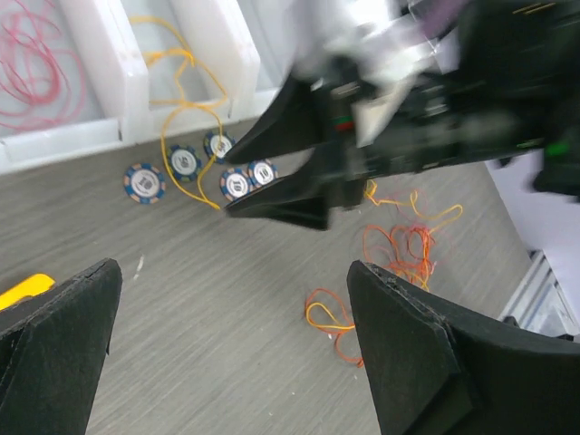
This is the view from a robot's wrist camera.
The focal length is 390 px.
Input: In order to align with the tray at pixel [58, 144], should the arm translate left or right?
Output: My answer: left.
Input: Say whether the arm needs to shift left or right to align with the chips.
Output: Looks like left.
Input: Would a 10cm advance of the TCP along its approach vector fall short of the chips? Yes or no?
Output: yes
